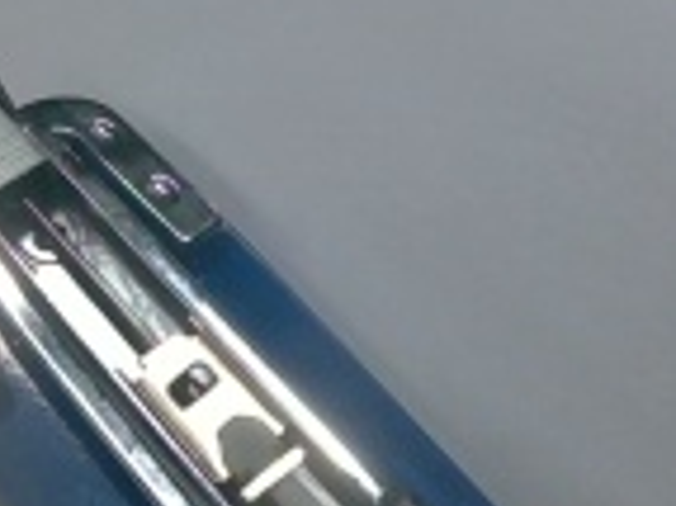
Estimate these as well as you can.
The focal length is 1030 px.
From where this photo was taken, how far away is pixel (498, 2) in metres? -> Maybe 0.220 m.
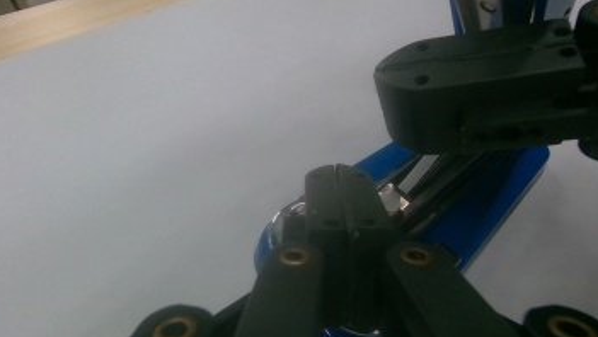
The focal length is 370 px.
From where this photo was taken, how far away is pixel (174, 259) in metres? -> Maybe 0.133 m.
